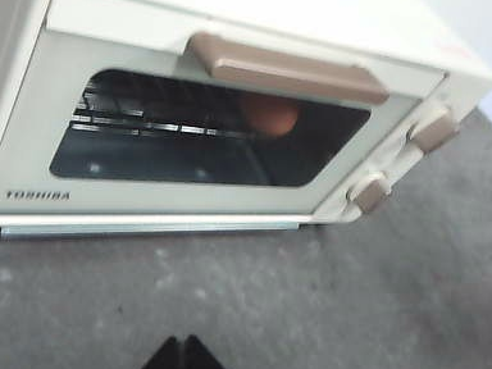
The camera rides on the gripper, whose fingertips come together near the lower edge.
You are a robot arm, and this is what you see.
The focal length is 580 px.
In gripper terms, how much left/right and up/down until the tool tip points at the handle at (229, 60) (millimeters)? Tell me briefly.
Approximately 22 millimetres to the right and 41 millimetres up.
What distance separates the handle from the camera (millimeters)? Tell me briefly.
About 286 millimetres.
